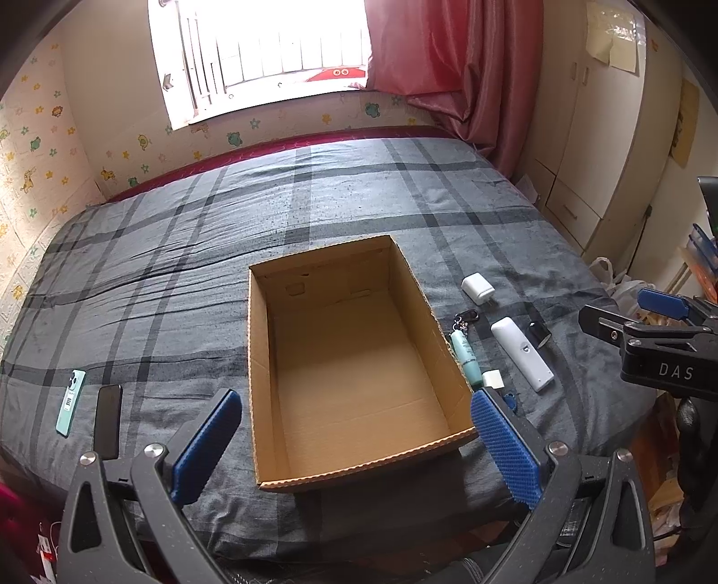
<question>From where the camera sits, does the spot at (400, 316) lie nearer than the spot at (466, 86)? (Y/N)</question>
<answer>Y</answer>
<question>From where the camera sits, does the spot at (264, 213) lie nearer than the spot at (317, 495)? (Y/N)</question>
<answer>N</answer>
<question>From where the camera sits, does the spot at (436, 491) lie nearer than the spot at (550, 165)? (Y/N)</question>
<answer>Y</answer>
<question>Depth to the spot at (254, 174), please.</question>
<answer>about 81.0 centimeters</answer>
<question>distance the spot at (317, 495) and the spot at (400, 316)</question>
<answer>about 29.8 centimeters</answer>
